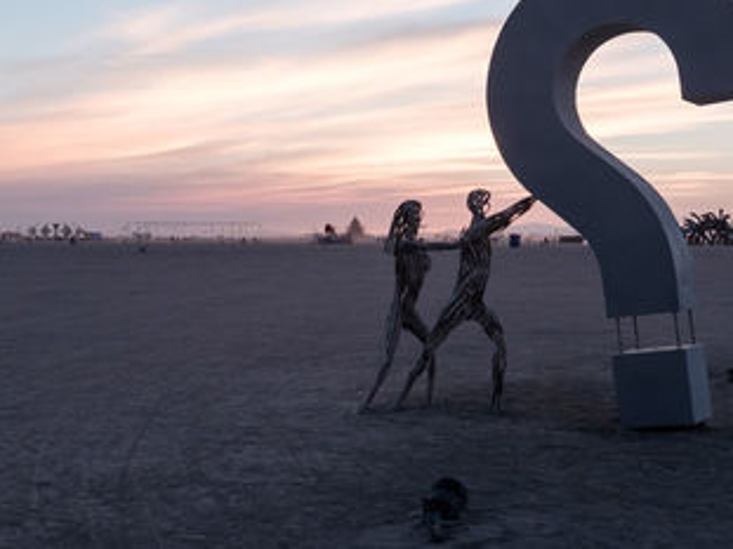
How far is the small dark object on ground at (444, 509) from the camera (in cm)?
639.1
